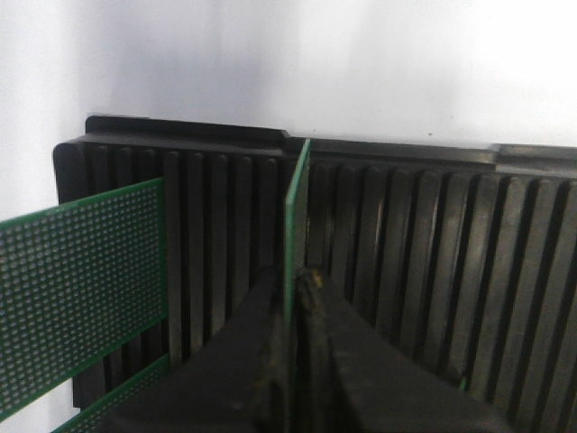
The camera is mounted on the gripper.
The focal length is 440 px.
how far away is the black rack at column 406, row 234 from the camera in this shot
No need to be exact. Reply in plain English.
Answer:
Its depth is about 0.16 metres.
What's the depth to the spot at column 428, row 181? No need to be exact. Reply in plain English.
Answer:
Its depth is about 0.15 metres.
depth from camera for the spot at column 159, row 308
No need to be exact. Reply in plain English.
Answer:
Roughly 0.18 metres.
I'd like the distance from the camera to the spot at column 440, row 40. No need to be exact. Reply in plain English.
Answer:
It's roughly 0.18 metres from the lens.
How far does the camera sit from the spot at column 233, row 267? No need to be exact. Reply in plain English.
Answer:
Maybe 0.17 metres.
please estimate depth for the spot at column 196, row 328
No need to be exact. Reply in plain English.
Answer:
The spot at column 196, row 328 sits about 0.18 metres away.
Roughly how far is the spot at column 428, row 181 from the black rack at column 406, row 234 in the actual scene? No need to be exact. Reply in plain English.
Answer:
0.02 metres
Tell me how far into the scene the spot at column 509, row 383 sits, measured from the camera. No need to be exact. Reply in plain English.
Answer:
It's 0.16 metres away.
